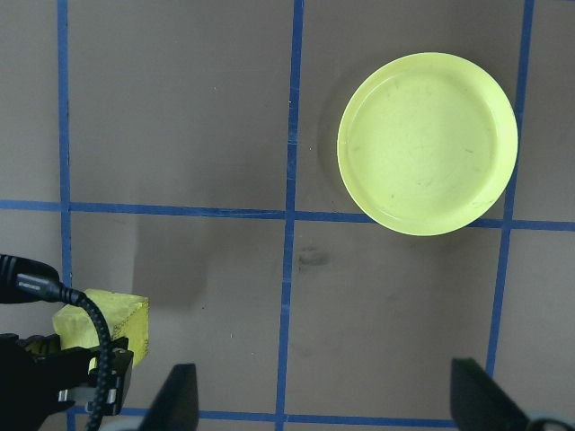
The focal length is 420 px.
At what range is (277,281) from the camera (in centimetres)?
46.4

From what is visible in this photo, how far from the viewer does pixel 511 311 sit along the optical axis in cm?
46.9

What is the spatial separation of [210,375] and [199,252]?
0.146m

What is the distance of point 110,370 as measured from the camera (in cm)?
29.8

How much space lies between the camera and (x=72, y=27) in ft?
1.400

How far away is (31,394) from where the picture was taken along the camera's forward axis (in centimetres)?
27.4

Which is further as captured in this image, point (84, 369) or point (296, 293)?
point (296, 293)

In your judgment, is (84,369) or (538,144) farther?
(538,144)

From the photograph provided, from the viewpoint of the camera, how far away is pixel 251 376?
0.480 m

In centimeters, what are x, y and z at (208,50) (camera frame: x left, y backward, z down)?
(8.5, -43.0, -17.0)

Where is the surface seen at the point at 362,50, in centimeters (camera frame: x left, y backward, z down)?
(-7.4, -43.0, -17.0)

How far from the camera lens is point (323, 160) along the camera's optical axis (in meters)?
0.446

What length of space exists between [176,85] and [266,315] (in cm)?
26.8

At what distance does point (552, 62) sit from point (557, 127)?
0.068 meters

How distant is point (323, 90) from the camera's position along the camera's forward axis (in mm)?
436

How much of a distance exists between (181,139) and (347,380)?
0.329 meters

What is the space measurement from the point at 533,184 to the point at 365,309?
22.8 centimetres

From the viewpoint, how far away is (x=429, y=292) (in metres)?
0.466

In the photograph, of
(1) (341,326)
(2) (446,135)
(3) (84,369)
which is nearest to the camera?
(3) (84,369)

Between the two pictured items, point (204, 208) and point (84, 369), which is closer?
point (84, 369)

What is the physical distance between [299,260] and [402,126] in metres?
0.182

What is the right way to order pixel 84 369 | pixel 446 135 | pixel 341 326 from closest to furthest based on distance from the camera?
pixel 84 369 → pixel 446 135 → pixel 341 326

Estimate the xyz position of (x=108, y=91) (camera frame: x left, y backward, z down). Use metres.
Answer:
(0.192, -0.436, -0.130)
